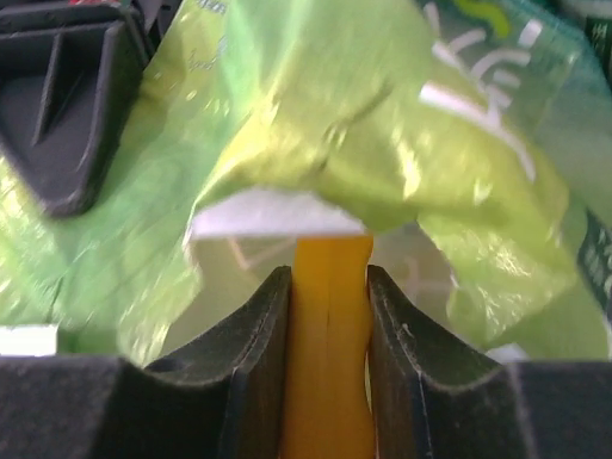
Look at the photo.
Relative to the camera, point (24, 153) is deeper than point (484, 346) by eight centimetres.
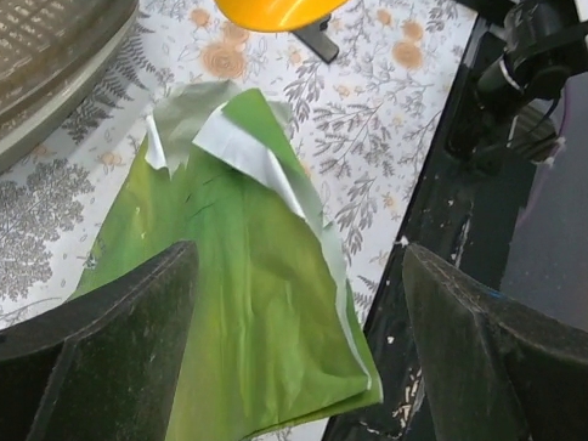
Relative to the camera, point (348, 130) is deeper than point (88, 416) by forty-two centimetres.
